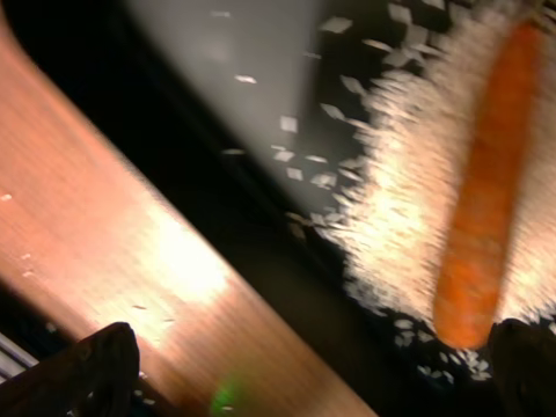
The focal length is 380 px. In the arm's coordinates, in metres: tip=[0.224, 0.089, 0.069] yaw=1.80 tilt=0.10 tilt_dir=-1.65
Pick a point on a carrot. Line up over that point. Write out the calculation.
Carrot: at (488, 198)
Going straight down, the gripper lands at: (326, 212)
Error right in the picture ≈ 0.059 m
Error up in the picture ≈ 0.019 m
Picture right, in the arm's axes = (cos(yaw), sin(yaw)) = (cos(1.80), sin(1.80)) = (-0.227, 0.974)
Picture up, in the arm's axes = (-sin(yaw), cos(yaw)) = (-0.974, -0.227)
Move = error right · picture right + error up · picture up = 0.059 · (-0.227, 0.974) + 0.019 · (-0.974, -0.227) = (-0.032, 0.053) m
New position = tip + move = (0.224, 0.089) + (-0.032, 0.053) = (0.192, 0.142) m
Length of the move = √((-0.032)² + 0.053²) = 0.062 m
Lined up already (within 0.02 m)? 0.062 ≥ 0.02, so no
